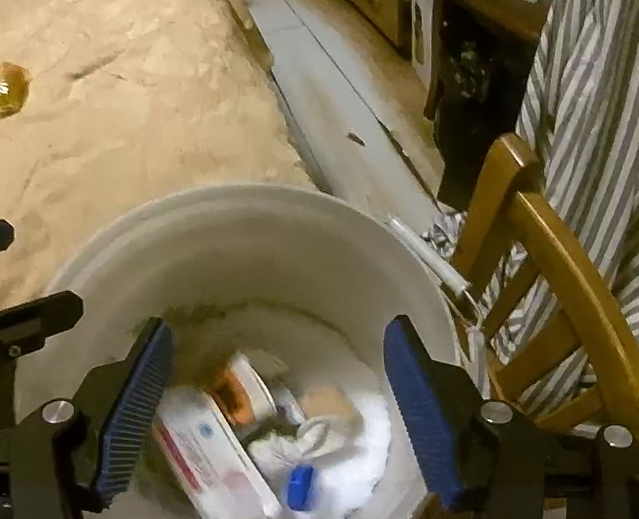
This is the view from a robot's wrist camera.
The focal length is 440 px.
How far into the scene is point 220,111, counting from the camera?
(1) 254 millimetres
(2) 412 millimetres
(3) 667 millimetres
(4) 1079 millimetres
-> 2
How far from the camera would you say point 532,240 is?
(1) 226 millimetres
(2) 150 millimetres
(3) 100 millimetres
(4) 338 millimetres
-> 4
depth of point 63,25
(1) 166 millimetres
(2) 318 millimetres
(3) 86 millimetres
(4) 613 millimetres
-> 4
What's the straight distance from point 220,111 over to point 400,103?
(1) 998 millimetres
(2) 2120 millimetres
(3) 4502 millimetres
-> 1
